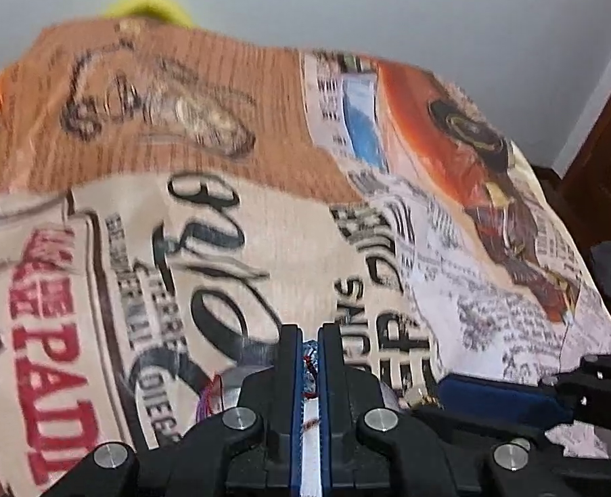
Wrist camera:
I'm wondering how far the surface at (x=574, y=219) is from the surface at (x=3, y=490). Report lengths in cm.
226.1 centimetres
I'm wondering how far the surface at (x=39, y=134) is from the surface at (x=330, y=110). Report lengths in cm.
41.1 centimetres
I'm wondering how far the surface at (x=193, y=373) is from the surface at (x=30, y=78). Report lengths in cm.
38.2 centimetres
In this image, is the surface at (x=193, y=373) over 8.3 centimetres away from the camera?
yes
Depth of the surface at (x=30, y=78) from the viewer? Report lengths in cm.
35.7 centimetres
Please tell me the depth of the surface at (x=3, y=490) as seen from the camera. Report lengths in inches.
4.8 inches
